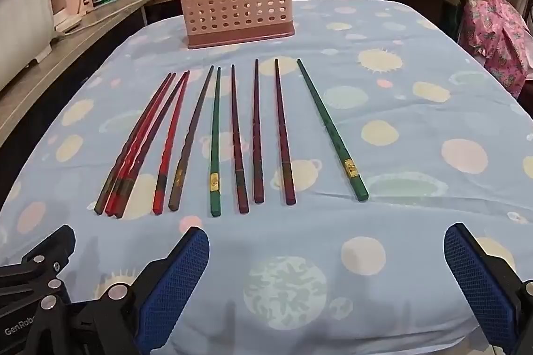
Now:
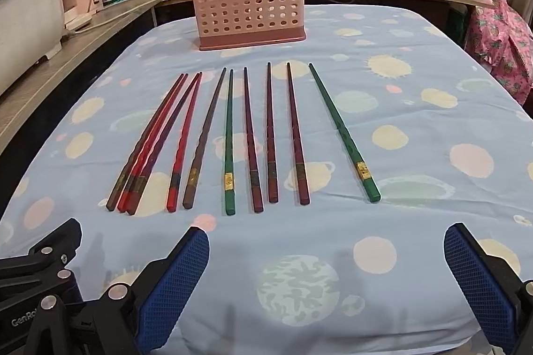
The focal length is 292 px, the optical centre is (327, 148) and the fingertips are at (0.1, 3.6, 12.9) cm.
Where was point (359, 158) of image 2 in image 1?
[347, 156]
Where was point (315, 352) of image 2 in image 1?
out of view
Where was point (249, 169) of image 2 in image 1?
[234, 169]
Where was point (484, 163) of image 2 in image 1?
[478, 158]
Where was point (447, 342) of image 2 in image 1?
[441, 342]
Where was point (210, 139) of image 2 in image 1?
[197, 139]
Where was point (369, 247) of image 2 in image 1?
[357, 248]
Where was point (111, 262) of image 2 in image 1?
[105, 266]
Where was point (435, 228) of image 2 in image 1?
[427, 226]
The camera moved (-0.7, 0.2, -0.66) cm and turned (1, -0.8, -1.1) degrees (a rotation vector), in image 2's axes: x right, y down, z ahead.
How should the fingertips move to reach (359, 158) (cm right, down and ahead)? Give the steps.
Same point in image 1: (347, 156)
Lens distortion: small
With the camera's turn undone = (347, 156) rotated by (-1, 0.8, 1.1) degrees = (351, 162)
Parallax in x = 351 - 359 = -8 px, too small to triangulate
Estimated depth ≈ 25.4 cm
Right of the camera = (x - centre x) * depth / focal length = (359 - 327) * 25.4 / 292 = 2.8 cm
Down from the camera = (y - centre y) * depth / focal length = (158 - 148) * 25.4 / 292 = 0.9 cm
From the fingertips = (right, down, depth) - fingertips = (2.8, 0.9, 25.4) - (0.1, 3.6, 12.9) = (2.7, -2.7, 12.5) cm
Between the fingers? no
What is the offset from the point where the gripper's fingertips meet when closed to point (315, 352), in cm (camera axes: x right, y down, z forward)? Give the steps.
Same point in image 1: out of view, so can't triangulate
Estimated depth ≈ 14.9 cm
Right of the camera ≈ -0.7 cm
Down from the camera ≈ 12.8 cm
From the fingertips = (right, down, depth) - fingertips = (-0.7, 12.8, 14.9) - (0.1, 3.6, 12.9) = (-0.8, 9.2, 2.0) cm
Between the fingers? no
